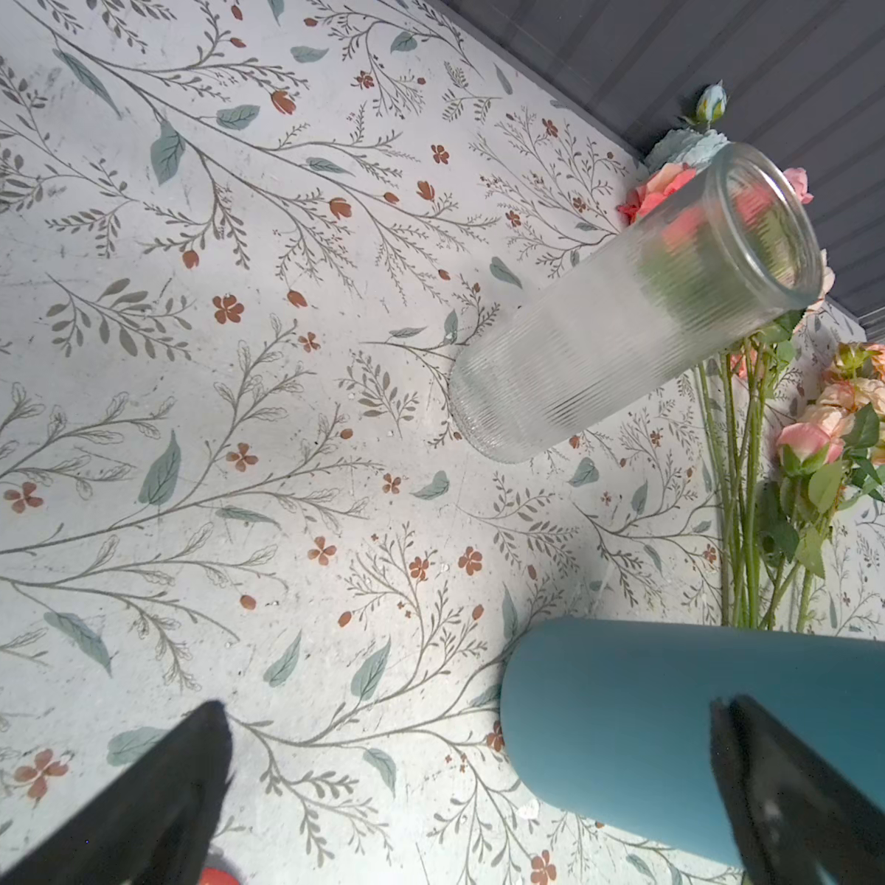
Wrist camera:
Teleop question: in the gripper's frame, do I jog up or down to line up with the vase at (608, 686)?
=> Down
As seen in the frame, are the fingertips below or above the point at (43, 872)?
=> Above
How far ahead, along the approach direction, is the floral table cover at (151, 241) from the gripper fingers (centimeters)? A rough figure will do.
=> 22 cm
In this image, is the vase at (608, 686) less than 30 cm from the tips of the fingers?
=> Yes
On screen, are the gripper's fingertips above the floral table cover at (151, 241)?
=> No
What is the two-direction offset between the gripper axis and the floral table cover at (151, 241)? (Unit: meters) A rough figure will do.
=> Left 0.17 m; up 0.06 m
